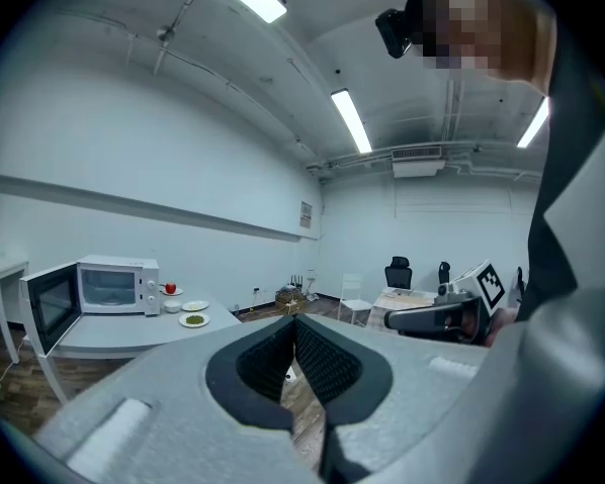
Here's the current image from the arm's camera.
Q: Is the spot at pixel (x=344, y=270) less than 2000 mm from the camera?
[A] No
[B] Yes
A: A
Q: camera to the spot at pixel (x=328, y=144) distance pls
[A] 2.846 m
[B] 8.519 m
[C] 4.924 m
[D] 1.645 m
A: A
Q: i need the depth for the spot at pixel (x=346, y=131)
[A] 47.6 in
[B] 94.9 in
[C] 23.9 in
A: B
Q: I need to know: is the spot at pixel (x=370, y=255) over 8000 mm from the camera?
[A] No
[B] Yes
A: A
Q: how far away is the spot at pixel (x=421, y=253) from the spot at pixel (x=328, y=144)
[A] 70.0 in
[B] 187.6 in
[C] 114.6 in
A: C
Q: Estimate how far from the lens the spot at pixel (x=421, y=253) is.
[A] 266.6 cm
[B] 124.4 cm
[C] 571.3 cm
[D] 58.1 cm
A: A
